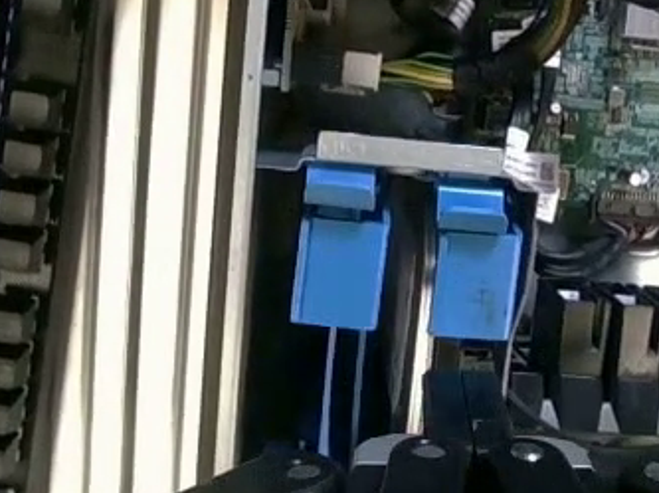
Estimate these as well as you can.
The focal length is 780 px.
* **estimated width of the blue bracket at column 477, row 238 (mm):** 20
